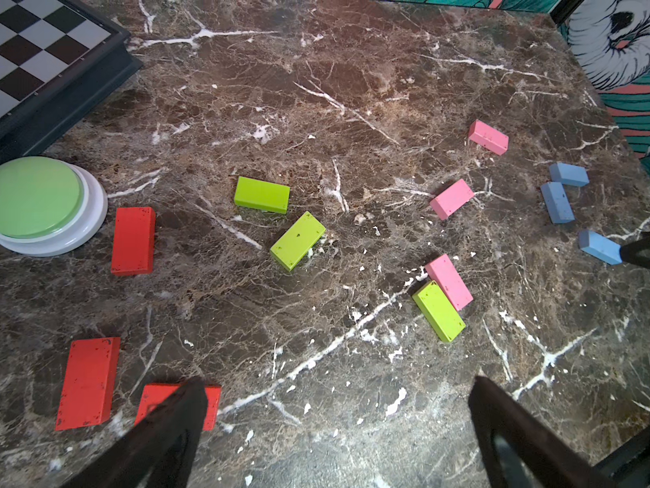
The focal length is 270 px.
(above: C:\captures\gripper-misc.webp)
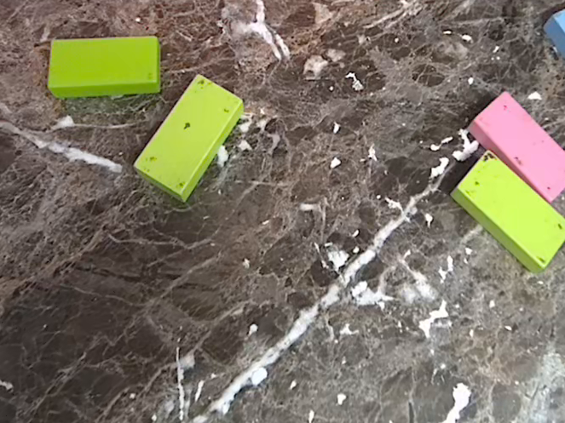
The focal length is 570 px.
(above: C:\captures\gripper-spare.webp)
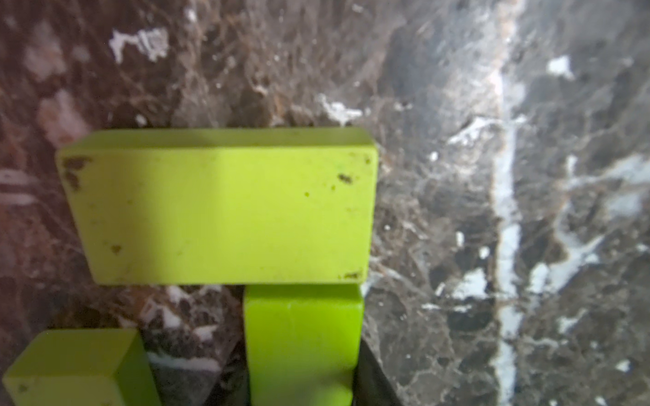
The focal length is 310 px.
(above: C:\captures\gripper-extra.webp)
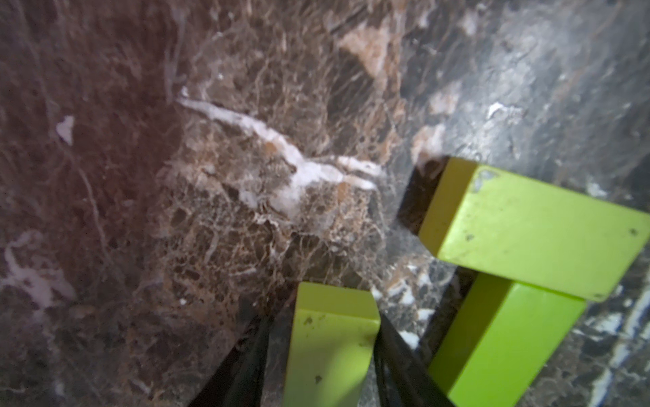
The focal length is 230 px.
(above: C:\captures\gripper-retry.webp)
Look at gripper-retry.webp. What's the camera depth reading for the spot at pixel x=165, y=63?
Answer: 71 mm.
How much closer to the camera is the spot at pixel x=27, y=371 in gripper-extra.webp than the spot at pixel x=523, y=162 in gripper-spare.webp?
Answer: 234 mm.
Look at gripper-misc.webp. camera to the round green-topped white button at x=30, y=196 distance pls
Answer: 244 mm.
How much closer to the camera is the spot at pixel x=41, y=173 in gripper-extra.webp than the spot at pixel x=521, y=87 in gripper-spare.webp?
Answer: 271 mm.
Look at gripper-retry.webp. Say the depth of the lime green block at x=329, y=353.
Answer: 82 mm.
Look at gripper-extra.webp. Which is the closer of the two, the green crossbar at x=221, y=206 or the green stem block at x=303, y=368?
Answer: The green crossbar.
